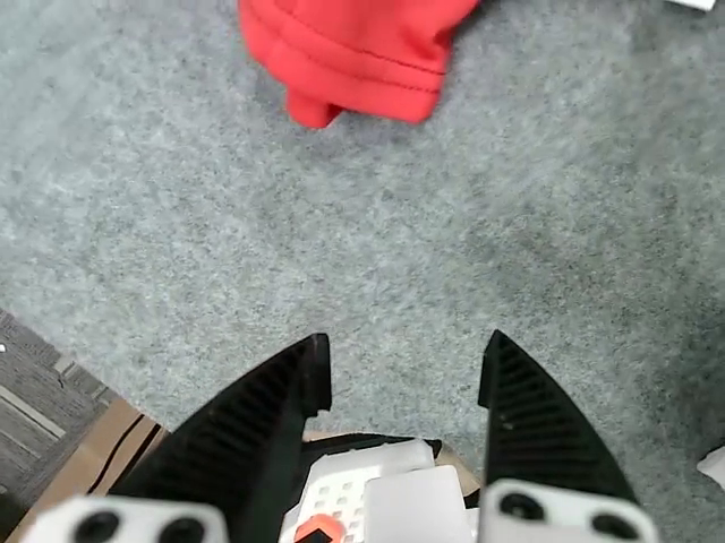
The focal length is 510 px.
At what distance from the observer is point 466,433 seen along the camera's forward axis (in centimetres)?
23.9

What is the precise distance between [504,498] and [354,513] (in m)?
0.182

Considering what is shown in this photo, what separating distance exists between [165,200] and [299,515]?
0.156 m

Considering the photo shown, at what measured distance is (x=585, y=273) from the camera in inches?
8.26

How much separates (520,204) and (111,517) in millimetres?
172

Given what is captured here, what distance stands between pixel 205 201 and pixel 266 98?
0.047 metres

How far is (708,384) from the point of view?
22.8cm

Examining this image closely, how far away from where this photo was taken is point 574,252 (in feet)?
0.678

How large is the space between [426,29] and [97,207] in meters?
0.143

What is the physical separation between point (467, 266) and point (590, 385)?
0.268 feet

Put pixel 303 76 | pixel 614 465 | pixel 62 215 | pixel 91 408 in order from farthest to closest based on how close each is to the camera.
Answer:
pixel 91 408
pixel 62 215
pixel 303 76
pixel 614 465

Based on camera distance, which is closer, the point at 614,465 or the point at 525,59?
the point at 614,465

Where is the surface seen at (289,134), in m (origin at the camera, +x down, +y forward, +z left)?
(-0.049, 0.193, 0.022)

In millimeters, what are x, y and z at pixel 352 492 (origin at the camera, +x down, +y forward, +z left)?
(103, 235, -2)

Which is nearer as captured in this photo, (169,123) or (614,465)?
(614,465)

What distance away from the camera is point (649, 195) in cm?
19.7

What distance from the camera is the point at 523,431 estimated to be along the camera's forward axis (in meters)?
0.093

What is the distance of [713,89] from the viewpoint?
18.3cm

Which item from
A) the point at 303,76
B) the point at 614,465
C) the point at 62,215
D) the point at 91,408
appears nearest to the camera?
the point at 614,465

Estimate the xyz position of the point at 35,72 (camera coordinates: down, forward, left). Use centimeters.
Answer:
(-7.1, 19.0, 11.5)

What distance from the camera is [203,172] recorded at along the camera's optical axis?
200 mm

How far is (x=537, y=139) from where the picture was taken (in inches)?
7.51
